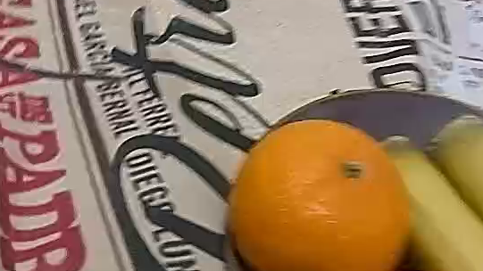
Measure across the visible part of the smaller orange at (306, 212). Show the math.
True size ≈ 6.4 cm
Edges: (235, 249), (395, 167)
Apparent size = sqrt((395 - 235)^2 + (249 - 167)^2) = 180 px
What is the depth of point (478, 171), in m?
0.229
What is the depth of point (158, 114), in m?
0.272
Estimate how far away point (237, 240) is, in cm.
19.5
